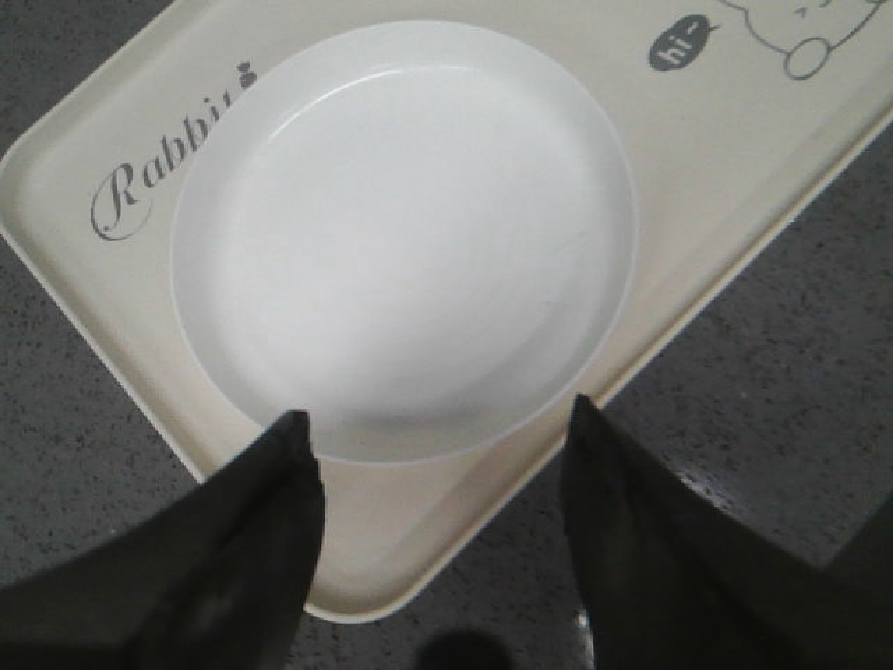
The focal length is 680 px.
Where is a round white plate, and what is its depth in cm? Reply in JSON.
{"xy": [405, 226], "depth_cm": 28.8}
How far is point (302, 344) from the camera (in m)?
0.281
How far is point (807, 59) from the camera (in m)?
0.286
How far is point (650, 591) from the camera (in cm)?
8.5
